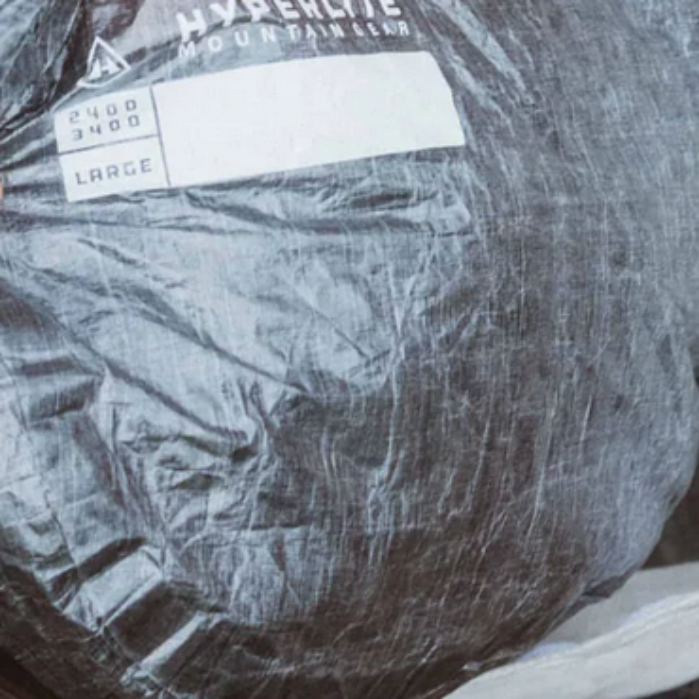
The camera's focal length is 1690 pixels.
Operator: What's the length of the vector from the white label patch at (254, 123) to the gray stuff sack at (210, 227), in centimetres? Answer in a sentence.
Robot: The real-world distance between the white label patch at (254, 123) and the gray stuff sack at (210, 227) is approximately 2.9 centimetres.
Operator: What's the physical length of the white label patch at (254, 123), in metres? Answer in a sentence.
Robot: The object referred to as the white label patch at (254, 123) is roughly 0.102 metres long.
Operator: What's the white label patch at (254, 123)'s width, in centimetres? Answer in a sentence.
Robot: The real width of the white label patch at (254, 123) is roughly 2.8 centimetres.
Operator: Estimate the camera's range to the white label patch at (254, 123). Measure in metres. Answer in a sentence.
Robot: From the viewpoint of this photo, the white label patch at (254, 123) is 0.439 metres away.
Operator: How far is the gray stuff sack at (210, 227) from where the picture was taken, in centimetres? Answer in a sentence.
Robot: The distance from the camera to the gray stuff sack at (210, 227) is 43.7 centimetres.
